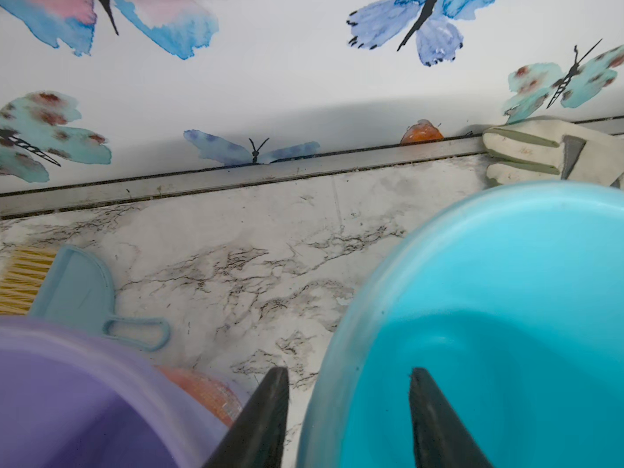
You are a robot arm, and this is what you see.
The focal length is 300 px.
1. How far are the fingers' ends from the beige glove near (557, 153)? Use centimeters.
37.8 centimetres.
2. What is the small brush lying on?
A marble-patterned surface
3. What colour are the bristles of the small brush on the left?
Yellow
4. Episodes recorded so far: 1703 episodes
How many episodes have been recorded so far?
1703 episodes
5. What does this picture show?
A close view of a purple container and a turquoise container on a marble-patterned surface, with a small brush, a glove and a butterfly-patterned backdrop behind them.
